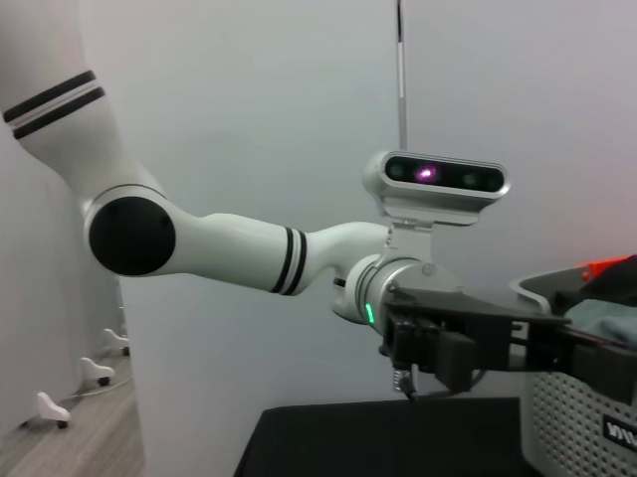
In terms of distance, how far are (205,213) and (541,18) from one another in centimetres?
44.9

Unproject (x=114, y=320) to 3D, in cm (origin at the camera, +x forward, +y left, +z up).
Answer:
(301.5, 104.4, -39.9)

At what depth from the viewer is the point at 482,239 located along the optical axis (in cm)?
73.2

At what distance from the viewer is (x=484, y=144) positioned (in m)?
0.71

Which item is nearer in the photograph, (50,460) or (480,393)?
(480,393)

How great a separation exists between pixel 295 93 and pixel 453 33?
19.1cm

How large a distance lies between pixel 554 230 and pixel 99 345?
8.264 feet

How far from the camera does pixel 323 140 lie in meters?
0.72

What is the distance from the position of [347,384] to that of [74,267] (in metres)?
2.17

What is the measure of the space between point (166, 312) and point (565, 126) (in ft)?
1.76

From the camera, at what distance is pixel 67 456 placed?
200.3cm

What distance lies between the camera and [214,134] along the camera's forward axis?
725 millimetres

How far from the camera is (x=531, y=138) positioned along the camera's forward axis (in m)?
0.70

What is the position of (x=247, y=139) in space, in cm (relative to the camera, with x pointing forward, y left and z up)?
(72.4, 9.3, 12.1)

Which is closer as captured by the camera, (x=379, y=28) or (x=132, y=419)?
(x=379, y=28)

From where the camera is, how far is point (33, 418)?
2262 millimetres

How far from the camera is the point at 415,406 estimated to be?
0.76m

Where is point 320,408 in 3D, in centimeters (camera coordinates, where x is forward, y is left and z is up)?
(76.4, 0.5, -21.3)

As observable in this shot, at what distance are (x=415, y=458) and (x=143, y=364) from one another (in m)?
0.38

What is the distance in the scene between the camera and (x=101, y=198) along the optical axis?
0.43 meters
